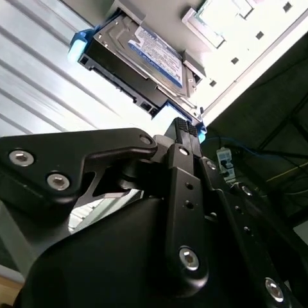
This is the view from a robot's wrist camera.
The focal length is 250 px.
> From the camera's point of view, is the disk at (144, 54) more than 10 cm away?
Yes.
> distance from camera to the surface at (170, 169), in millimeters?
103 mm.
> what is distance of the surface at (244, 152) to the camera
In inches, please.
53.2 in.
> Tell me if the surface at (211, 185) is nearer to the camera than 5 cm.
No.
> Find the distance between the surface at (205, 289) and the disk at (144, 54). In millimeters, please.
192 mm.
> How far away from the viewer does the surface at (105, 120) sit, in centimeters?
38.3 cm.
